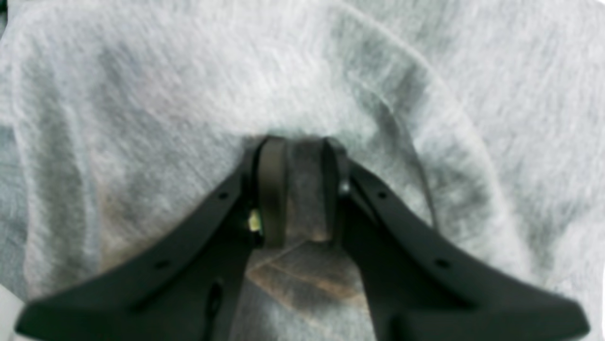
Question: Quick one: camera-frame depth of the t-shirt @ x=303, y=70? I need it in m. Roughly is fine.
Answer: 0.11

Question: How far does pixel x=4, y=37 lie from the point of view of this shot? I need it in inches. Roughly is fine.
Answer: 4

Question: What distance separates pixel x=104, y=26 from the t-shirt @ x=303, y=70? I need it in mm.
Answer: 89

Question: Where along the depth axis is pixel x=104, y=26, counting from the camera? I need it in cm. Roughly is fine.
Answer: 11

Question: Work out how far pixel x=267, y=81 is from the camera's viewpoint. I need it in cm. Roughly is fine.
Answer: 11

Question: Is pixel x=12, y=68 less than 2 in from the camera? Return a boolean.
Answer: false

